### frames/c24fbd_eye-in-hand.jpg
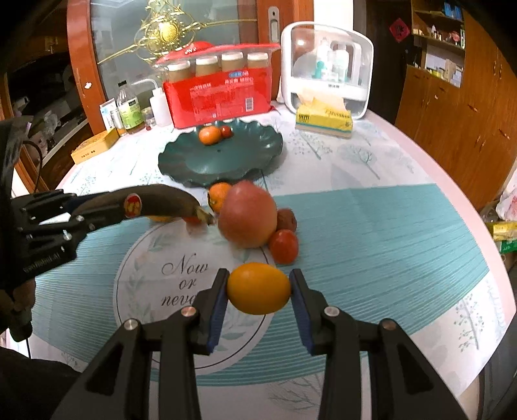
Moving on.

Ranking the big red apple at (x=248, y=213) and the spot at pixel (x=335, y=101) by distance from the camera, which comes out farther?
the spot at pixel (x=335, y=101)

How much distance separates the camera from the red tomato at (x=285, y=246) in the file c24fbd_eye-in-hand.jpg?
7.8 inches

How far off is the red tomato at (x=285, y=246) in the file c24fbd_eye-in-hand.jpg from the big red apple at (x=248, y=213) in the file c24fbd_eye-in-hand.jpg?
2.0 inches

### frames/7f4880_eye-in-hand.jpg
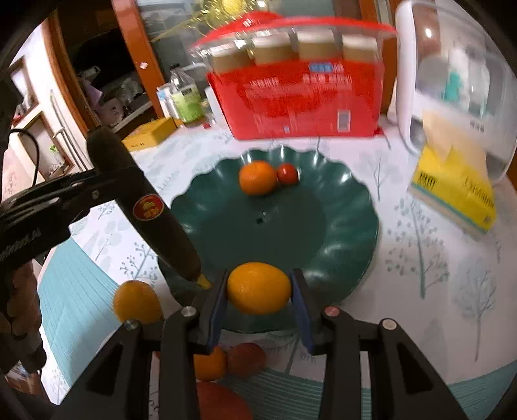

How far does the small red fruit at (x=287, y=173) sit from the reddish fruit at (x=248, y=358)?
8.0 inches

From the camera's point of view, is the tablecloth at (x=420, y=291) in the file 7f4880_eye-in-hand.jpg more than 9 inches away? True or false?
false

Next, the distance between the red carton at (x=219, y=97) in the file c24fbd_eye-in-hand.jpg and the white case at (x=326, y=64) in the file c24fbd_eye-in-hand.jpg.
13.1 inches

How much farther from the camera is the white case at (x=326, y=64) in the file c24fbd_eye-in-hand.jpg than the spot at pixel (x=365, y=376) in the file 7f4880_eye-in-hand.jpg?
12.3 inches

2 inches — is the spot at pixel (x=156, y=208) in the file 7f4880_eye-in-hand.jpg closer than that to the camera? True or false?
false

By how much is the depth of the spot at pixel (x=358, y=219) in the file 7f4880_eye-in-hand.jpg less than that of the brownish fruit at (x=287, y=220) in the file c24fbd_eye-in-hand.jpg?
1.6 inches

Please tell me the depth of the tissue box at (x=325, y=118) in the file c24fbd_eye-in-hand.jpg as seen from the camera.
15.3 inches

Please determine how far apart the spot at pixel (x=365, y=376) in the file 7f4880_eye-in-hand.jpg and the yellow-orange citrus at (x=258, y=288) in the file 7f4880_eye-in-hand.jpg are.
5.0 inches

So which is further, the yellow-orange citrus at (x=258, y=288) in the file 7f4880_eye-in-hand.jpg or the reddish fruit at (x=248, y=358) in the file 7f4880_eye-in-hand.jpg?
the reddish fruit

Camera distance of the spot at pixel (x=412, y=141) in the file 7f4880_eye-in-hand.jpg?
9.3 inches

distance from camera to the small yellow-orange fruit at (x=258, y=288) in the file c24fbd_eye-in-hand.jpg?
3.9 inches

